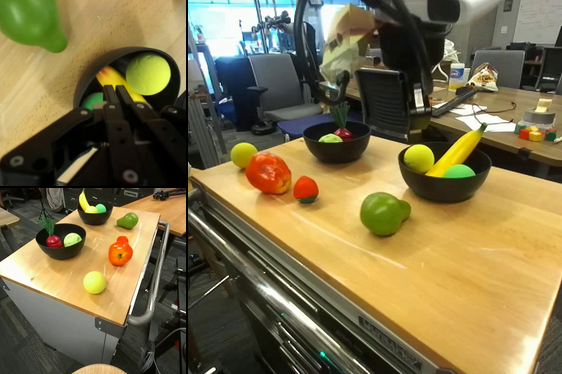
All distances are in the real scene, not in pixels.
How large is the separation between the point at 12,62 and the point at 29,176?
20.5 cm

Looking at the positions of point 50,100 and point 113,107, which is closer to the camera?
point 113,107

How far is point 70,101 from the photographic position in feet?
0.99

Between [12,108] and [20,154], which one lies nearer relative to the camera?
[20,154]

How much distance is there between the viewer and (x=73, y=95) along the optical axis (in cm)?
29.8

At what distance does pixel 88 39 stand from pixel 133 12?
7.5 cm

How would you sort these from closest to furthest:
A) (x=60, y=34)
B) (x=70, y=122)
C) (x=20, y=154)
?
(x=20, y=154)
(x=70, y=122)
(x=60, y=34)

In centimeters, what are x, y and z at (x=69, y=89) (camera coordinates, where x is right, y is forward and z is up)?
(-3.7, 29.2, 0.5)

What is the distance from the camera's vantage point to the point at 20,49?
0.793 feet

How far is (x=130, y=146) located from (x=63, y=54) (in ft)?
0.67

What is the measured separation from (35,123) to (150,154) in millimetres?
239

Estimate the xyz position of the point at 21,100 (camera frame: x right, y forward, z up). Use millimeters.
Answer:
(-103, 273, -11)

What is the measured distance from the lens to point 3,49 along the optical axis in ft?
0.77

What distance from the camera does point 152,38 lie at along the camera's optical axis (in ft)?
0.98

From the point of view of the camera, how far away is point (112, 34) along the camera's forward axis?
275 mm

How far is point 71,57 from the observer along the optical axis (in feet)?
0.89

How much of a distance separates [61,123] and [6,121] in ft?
0.68

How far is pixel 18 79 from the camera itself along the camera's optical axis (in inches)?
10.18

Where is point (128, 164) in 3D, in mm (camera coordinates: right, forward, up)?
(14, 74, -28)

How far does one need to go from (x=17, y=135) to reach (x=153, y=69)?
22.3cm

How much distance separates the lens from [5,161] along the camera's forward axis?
0.08 metres

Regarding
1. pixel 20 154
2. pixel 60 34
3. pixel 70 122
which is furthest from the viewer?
pixel 60 34

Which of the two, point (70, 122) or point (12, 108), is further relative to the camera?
point (12, 108)
